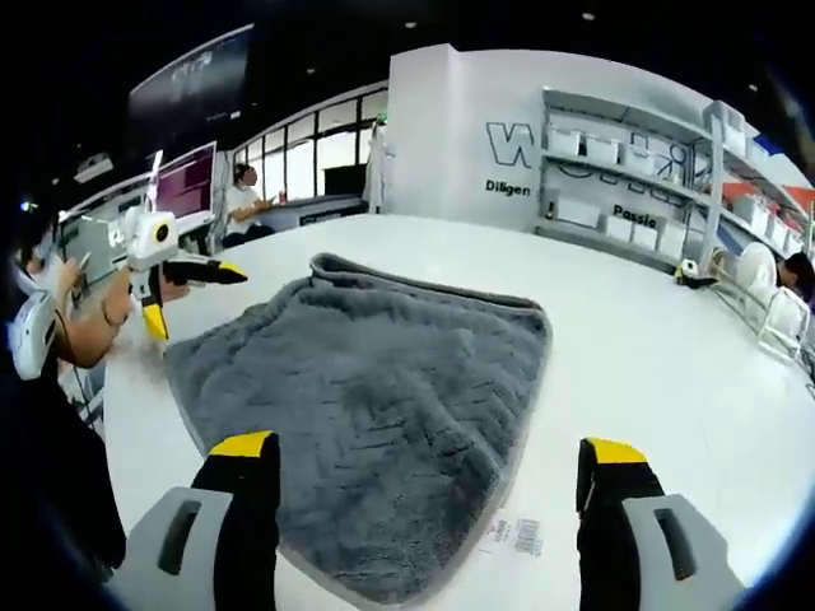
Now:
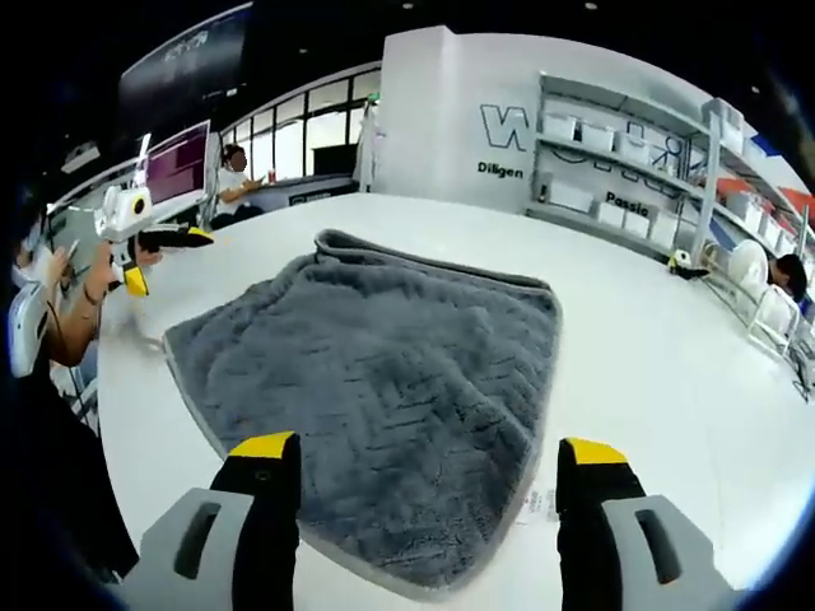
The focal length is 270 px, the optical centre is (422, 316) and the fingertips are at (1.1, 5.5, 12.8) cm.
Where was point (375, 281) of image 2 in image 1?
[361, 305]
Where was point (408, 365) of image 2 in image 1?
[380, 389]
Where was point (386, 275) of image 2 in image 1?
[373, 299]
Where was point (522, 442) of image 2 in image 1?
[489, 469]
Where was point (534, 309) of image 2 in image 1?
[522, 331]
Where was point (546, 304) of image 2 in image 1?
[537, 325]
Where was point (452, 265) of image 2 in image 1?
[441, 287]
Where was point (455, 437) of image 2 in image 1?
[421, 461]
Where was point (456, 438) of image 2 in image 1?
[422, 462]
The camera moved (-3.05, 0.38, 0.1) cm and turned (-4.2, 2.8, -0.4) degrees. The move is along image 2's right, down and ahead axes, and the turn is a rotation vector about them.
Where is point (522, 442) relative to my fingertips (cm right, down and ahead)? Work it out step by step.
Match in image 1: (489, 469)
Lens distortion: too large to triangulate
Depth ≈ 15.0 cm
Right of the camera ≈ 6.4 cm
Down from the camera ≈ 8.0 cm
Offset = (right, down, depth) − fingertips = (6.4, 8.0, 15.0) − (1.1, 5.5, 12.8) = (5.3, 2.5, 2.2) cm
Is that point where the fingertips would close? no
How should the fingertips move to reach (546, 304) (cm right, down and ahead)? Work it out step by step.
Match in image 1: (537, 325)
Lens distortion: too large to triangulate
Depth ≈ 29.5 cm
Right of the camera ≈ 14.7 cm
Down from the camera ≈ -1.4 cm
Offset = (right, down, depth) − fingertips = (14.7, -1.4, 29.5) − (1.1, 5.5, 12.8) = (13.6, -6.9, 16.7) cm
Is that point where the fingertips would close? no
